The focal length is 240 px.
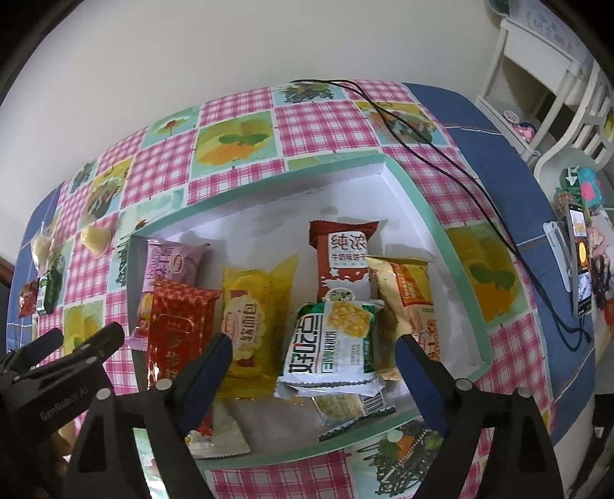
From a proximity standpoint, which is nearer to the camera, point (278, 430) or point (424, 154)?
point (278, 430)

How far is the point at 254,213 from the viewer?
0.750 feet

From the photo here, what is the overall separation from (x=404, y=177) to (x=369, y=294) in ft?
0.423

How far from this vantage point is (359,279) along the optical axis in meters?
0.175

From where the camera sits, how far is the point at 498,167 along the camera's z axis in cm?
25.9

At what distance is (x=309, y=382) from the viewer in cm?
12.3

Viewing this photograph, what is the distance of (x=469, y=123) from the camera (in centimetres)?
30.0

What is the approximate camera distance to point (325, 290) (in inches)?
6.76

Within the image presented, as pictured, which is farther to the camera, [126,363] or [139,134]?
[139,134]

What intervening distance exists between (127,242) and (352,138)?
1.040 feet

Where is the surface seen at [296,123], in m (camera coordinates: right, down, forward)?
(-0.021, -0.201, 0.279)

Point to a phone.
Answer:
(579, 261)

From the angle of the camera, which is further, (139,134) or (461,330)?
(139,134)

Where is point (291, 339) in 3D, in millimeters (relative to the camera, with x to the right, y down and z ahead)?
(-12, 44, 144)

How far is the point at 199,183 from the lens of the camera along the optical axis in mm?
252

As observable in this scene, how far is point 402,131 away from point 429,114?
0.337ft

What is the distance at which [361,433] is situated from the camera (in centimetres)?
13.7

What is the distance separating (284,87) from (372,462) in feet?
1.706
